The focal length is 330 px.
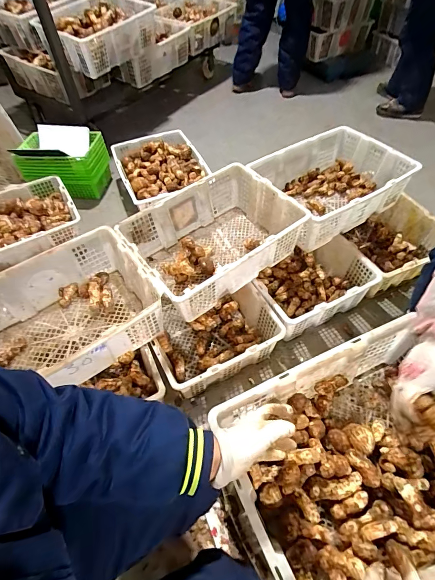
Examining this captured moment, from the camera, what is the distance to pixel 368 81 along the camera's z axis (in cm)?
226.1

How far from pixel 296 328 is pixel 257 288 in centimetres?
17.7

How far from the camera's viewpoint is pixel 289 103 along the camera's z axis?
2138mm

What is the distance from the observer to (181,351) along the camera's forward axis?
1.05 meters

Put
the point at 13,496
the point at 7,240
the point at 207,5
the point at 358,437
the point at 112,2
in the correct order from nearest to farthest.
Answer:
the point at 13,496 < the point at 358,437 < the point at 7,240 < the point at 112,2 < the point at 207,5

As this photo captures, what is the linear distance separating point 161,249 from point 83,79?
3.427 ft

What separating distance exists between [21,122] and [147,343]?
190.0cm

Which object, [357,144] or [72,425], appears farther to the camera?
[357,144]

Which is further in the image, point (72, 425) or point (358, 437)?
point (358, 437)

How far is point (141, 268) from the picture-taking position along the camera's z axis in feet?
2.82

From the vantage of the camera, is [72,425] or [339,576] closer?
[72,425]

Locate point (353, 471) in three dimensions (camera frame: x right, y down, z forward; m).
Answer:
(0.255, 0.341, 0.618)

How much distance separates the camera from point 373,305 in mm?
1187

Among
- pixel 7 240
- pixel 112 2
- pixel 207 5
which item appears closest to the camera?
pixel 7 240

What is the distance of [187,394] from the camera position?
37.96 inches

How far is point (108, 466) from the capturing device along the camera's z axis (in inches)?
14.50

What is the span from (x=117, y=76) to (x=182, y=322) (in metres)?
1.43

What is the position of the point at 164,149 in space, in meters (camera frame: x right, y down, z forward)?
(-0.245, -0.654, 1.526)

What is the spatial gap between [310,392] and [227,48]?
8.093 feet

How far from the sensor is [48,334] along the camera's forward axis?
3.038ft

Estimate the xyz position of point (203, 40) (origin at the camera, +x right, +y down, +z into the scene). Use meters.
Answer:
(-0.085, -1.565, 2.063)

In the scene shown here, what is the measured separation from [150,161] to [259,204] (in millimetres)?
653

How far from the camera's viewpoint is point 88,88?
1.62 m
